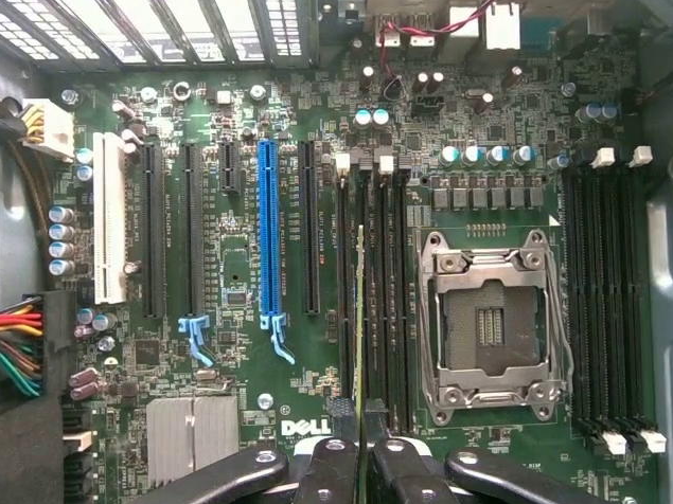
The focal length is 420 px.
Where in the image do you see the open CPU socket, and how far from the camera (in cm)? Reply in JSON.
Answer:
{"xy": [492, 326], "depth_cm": 22.3}

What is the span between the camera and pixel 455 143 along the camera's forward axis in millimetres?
228

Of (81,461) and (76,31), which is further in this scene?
(81,461)

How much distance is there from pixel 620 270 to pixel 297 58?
20.9 centimetres

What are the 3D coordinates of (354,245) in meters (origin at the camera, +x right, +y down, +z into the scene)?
(0.010, -0.004, 0.222)

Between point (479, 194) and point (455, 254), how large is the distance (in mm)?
35

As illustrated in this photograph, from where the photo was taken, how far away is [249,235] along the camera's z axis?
0.733 ft

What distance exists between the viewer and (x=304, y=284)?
0.719 feet

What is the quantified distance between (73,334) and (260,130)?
14.3cm

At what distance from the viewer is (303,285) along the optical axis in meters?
0.221

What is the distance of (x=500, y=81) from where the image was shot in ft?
0.756

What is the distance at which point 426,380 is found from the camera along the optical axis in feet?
0.722

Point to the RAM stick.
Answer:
[360, 316]

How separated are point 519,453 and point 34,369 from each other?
0.817 ft

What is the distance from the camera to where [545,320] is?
0.223 meters

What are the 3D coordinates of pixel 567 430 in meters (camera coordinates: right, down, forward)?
(0.126, 0.097, 0.224)

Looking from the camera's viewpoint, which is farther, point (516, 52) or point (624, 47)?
point (624, 47)

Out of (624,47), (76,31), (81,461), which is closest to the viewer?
(76,31)

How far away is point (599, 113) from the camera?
0.223m
